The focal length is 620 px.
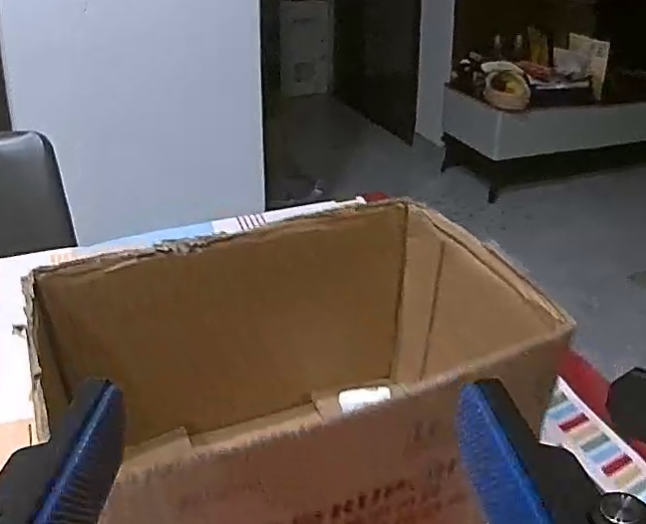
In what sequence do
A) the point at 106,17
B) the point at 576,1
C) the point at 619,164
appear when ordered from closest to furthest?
the point at 106,17, the point at 576,1, the point at 619,164

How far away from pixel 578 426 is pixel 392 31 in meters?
2.859

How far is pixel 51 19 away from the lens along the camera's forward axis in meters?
1.147

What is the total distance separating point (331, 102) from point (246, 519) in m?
3.567

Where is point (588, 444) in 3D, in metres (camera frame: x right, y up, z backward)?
(0.189, -0.131, -0.394)

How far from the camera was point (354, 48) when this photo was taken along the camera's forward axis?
11.024 feet

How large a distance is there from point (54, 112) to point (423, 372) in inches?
45.34

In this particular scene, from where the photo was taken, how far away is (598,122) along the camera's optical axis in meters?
2.463

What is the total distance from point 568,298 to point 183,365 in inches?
68.25

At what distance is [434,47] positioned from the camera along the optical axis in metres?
2.631

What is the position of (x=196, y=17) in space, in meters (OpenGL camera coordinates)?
(-0.281, 0.549, -1.280)

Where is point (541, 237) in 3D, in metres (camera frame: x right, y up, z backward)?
(0.819, 0.085, -2.194)

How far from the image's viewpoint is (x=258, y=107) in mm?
1453

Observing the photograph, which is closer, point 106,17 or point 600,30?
point 106,17

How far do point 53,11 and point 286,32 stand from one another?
8.095 ft

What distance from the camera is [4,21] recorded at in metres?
1.105

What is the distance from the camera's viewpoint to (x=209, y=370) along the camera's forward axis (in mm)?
371

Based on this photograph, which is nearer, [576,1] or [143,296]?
[143,296]

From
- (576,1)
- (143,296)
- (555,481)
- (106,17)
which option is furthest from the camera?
(576,1)

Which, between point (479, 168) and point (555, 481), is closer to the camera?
point (555, 481)

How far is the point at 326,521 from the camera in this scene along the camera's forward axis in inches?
9.96

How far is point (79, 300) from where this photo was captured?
0.309 m

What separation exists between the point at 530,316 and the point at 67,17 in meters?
1.213
